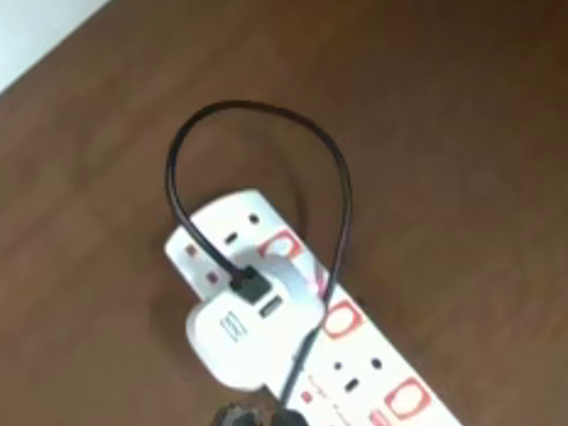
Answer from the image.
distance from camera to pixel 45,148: 55 centimeters
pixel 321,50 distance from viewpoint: 52 centimeters
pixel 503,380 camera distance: 43 centimeters
